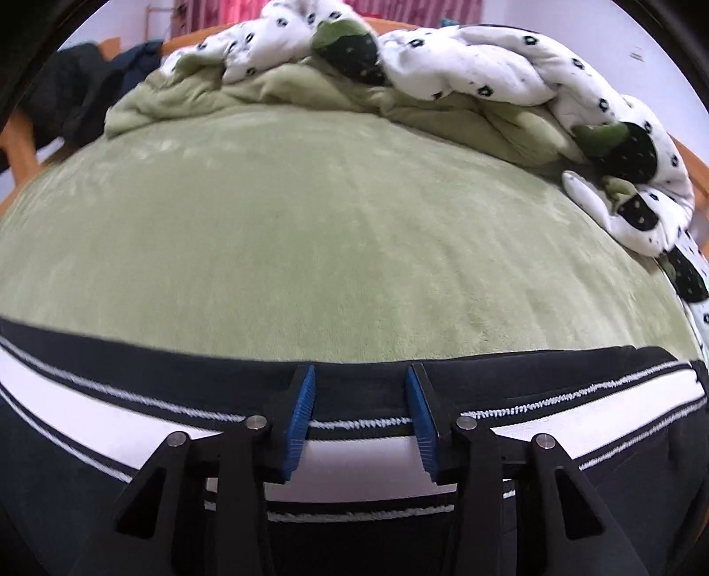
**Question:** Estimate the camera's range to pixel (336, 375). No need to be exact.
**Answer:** Approximately 12 cm.

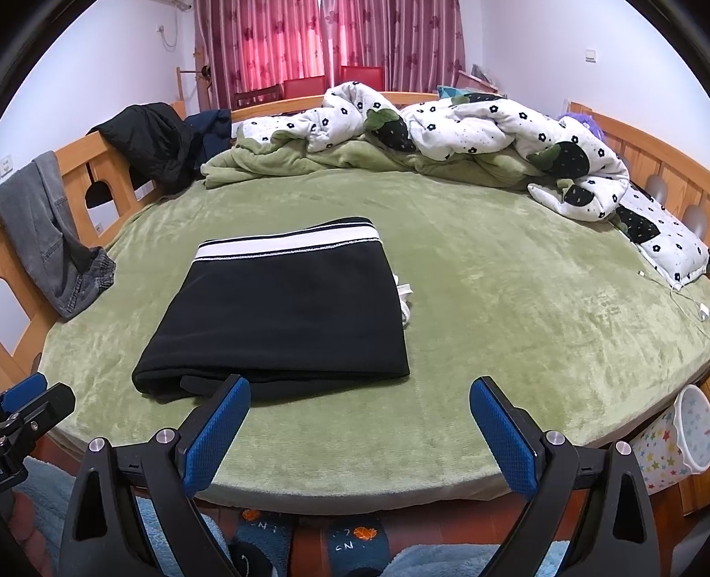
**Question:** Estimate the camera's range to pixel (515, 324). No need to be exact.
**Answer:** Approximately 34 cm.

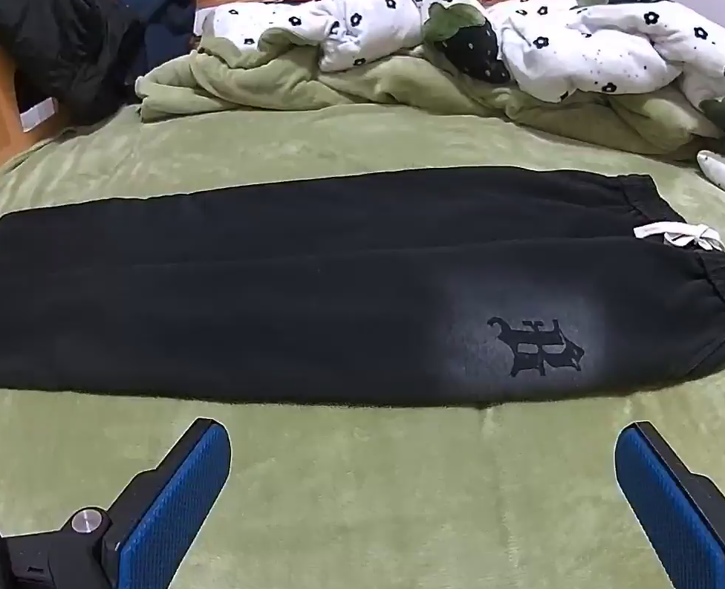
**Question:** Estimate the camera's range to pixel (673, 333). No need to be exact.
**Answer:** Approximately 32 cm.

